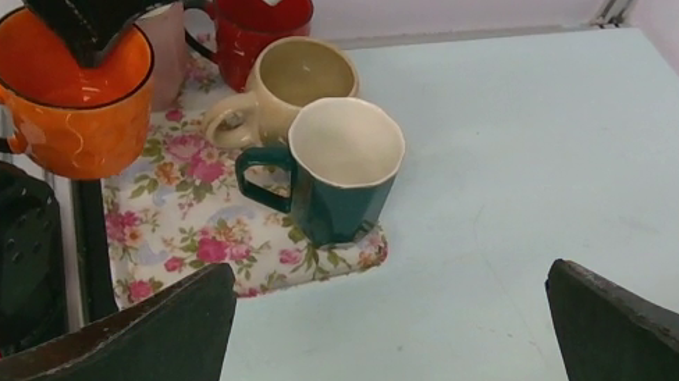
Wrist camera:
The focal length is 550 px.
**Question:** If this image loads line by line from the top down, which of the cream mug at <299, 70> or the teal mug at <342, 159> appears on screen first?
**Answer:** the cream mug

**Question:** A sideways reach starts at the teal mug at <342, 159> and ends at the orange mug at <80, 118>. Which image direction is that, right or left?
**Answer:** left

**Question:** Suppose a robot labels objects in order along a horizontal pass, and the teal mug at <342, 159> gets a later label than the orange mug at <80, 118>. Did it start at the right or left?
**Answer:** left

